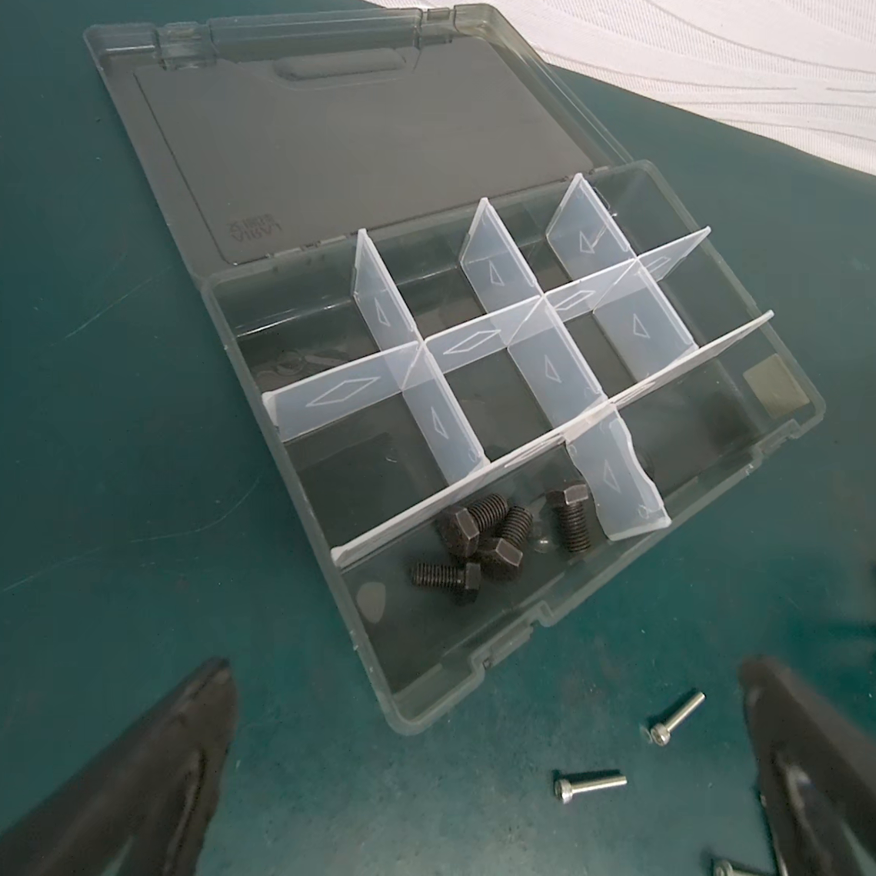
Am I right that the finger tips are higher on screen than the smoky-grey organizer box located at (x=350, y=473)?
No.
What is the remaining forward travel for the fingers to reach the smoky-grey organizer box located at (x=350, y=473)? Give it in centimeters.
15.4 cm.
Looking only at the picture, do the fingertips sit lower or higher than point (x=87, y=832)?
Higher.
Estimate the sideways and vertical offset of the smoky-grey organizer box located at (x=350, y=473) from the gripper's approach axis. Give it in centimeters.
Left 6.6 cm, down 5.7 cm.
